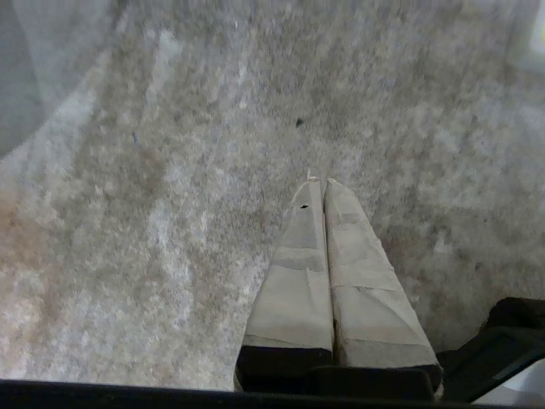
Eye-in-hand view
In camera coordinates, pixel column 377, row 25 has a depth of 54.9 centimeters.
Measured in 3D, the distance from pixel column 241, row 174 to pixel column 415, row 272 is 30.6 centimeters.
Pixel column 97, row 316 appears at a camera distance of 57.7 centimeters.
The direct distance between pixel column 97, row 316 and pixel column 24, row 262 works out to 14.2 centimeters.
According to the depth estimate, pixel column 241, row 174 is 56.3 centimeters from the camera.
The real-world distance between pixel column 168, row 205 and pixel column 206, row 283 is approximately 13.3 centimeters.
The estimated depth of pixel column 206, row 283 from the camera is 56.8 centimeters.
